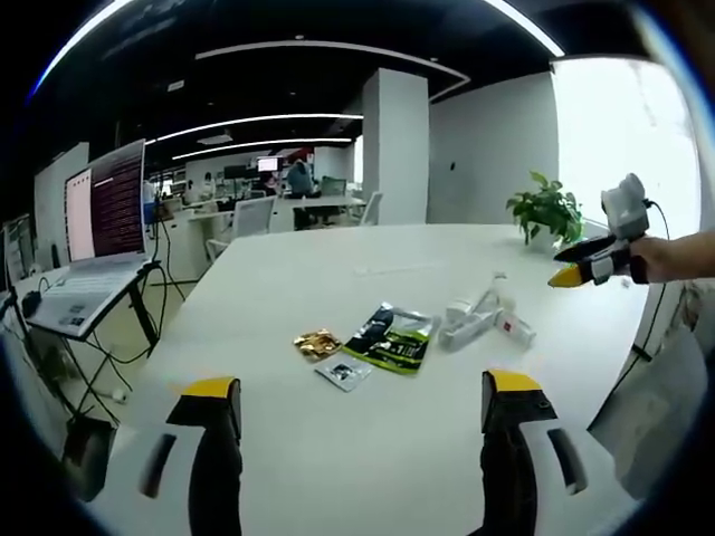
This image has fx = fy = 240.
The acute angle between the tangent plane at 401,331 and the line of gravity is 89°.
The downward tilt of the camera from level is 21°.
